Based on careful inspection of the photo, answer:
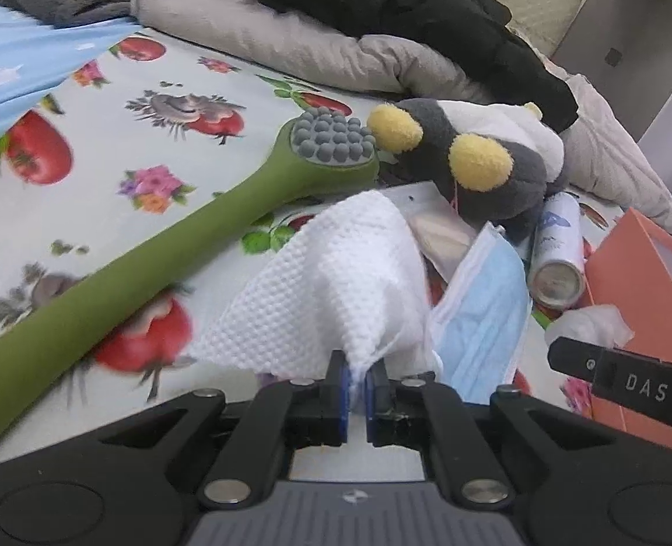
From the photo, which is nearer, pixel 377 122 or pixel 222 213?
pixel 222 213

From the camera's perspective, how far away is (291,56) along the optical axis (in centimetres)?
55.0

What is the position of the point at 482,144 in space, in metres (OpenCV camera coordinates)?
(0.127, -0.112, 0.354)

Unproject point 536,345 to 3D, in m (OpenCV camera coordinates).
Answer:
(0.179, 0.066, 0.360)

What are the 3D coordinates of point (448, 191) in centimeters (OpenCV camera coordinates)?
(11.0, -8.0, 41.0)

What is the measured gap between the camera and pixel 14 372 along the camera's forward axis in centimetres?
15.9

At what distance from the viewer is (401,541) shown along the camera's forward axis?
0.05m

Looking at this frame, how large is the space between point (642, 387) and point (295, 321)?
0.461 ft

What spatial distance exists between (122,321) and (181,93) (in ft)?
0.97

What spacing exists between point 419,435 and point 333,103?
0.51 metres

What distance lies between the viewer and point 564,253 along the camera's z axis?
38.9 centimetres

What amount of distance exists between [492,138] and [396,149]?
3.80 inches

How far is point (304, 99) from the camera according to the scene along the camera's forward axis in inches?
20.16

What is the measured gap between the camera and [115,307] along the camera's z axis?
21.5 centimetres

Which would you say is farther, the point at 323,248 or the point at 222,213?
the point at 222,213

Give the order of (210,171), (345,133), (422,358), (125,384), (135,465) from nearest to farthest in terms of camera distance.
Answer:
(135,465), (422,358), (125,384), (210,171), (345,133)

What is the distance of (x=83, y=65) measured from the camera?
353mm

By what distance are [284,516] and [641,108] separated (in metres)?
2.30

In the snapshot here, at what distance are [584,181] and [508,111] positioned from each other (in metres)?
0.32

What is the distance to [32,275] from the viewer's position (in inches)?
8.67

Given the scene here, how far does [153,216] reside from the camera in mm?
297

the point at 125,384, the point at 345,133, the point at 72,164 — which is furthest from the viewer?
the point at 345,133
